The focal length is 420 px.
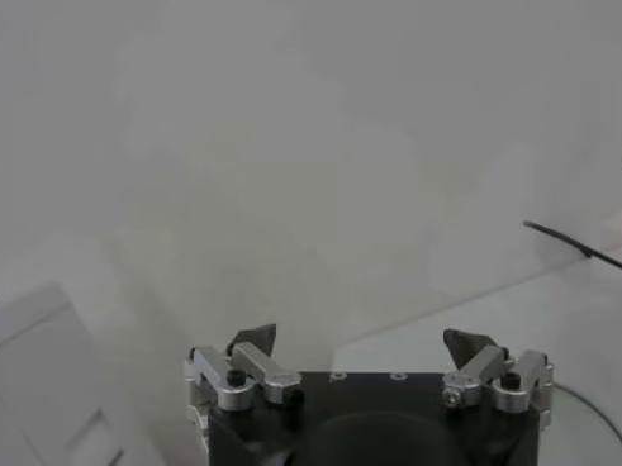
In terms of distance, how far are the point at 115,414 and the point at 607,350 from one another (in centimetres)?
66.3

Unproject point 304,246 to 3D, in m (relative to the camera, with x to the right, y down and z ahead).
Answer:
(-0.009, 0.021, 0.671)

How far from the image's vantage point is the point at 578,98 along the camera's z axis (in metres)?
0.59

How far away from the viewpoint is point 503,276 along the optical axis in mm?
671

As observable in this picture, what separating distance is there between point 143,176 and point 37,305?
0.23 meters

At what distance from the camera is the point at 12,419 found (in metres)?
0.48

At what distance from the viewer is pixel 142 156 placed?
643mm

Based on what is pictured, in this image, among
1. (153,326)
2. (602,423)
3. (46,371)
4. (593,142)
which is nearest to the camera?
(602,423)

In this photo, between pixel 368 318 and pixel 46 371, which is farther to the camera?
pixel 368 318

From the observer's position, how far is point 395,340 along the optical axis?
0.67 metres

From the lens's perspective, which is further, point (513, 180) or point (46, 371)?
point (513, 180)

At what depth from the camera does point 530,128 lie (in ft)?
1.98

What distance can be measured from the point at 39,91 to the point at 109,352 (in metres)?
0.43

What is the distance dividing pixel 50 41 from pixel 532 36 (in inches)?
26.71

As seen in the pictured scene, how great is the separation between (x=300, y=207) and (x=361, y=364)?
26.1cm

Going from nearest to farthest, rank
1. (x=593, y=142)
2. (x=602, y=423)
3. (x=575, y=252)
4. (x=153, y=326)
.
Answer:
(x=602, y=423), (x=593, y=142), (x=575, y=252), (x=153, y=326)

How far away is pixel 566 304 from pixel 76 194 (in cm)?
75.3

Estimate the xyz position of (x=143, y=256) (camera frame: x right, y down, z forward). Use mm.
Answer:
(-269, 38, 691)

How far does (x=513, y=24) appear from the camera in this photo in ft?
1.85

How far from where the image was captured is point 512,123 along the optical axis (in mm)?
601

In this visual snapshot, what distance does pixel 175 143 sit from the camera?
0.64 meters

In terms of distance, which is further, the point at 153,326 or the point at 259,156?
the point at 153,326

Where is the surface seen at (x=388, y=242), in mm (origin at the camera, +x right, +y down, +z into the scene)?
(125, 15, 663)
